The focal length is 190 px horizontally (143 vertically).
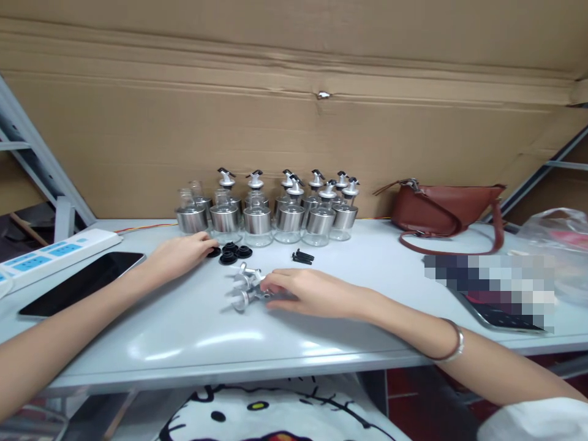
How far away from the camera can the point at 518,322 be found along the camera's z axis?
284 millimetres

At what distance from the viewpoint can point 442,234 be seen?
500 millimetres

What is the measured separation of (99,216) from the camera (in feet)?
1.497

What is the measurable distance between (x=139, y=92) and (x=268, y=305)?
0.533m

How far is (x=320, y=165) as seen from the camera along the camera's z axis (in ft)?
1.513

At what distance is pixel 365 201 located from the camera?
1.800 feet

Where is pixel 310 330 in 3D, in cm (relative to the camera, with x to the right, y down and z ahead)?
(2.0, 18.3, 24.8)

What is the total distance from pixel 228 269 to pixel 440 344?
11.67 inches

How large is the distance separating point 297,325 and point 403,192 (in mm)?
433

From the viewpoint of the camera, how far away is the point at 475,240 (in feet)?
1.710

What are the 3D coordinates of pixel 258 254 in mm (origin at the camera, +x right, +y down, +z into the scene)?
(-72, 91, 382)

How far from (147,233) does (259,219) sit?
27.2 cm

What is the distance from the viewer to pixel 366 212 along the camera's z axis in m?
0.576

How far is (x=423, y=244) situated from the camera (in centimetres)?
47.8

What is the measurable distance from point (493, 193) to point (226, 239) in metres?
0.632

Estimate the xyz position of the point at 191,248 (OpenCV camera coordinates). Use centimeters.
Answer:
(-15.5, 5.7, 28.3)

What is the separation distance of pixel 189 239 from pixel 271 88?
383 millimetres

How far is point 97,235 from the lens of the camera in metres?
0.362
